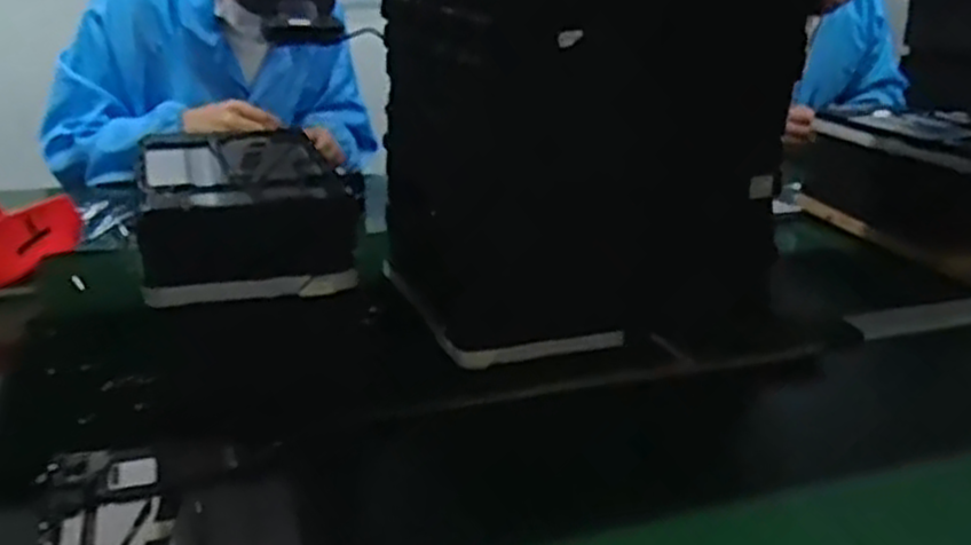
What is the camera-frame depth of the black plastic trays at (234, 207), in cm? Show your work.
Edges: (137, 219), (359, 217)
Actual size parallel to the image plane ≈ 18.7 cm
Size in the image = sqrt((359 - 137)^2 + (219 - 217)^2) = 222 px
Focal length ≈ 880 px
Distance = focal length * actual size / size in the image = 880 * 18.7 / 222 = 74.1 cm
